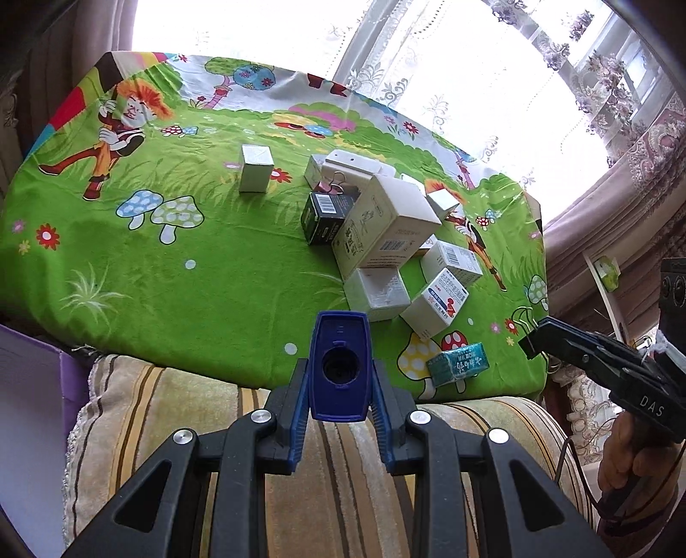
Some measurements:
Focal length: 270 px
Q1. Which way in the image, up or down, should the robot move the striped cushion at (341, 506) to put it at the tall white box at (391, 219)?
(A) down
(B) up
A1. (B) up

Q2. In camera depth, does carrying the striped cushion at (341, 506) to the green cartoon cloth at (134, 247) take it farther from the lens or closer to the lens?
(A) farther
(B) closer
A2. (A) farther

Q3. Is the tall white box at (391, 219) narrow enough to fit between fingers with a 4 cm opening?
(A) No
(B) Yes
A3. (A) No

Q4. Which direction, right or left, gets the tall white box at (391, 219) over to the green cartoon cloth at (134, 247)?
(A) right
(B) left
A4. (B) left

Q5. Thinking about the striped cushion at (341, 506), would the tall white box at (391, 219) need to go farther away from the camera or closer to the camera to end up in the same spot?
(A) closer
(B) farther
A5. (A) closer

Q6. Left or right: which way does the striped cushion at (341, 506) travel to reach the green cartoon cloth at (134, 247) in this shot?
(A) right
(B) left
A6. (B) left

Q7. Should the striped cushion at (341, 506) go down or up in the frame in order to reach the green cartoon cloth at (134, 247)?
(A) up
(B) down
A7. (A) up

